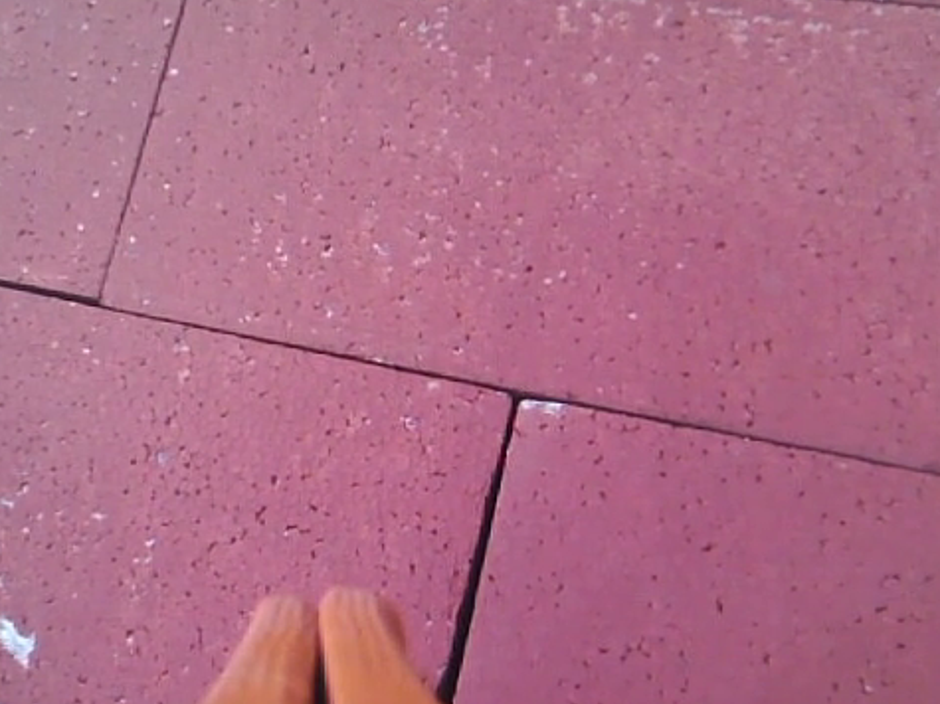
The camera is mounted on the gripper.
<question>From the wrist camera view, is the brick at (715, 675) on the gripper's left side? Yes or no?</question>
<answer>no</answer>
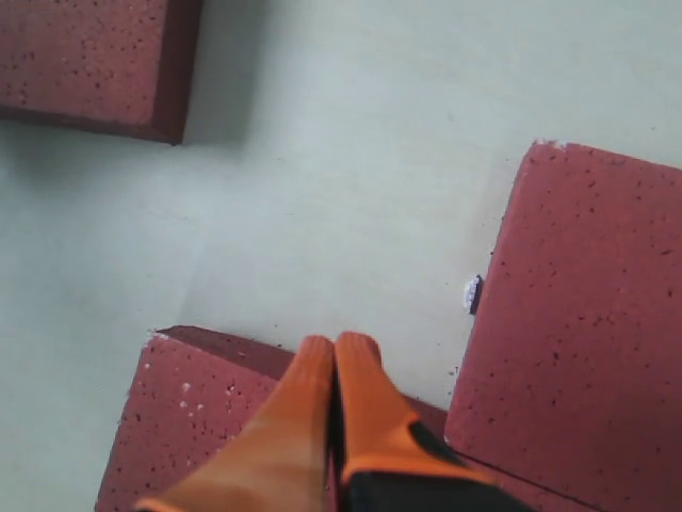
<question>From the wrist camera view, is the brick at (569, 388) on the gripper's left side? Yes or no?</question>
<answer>no</answer>
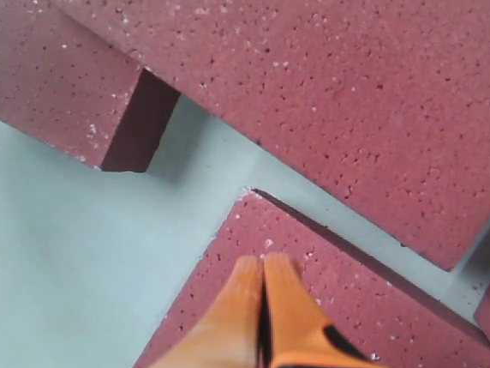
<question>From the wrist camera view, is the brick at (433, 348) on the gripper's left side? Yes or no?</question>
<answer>no</answer>
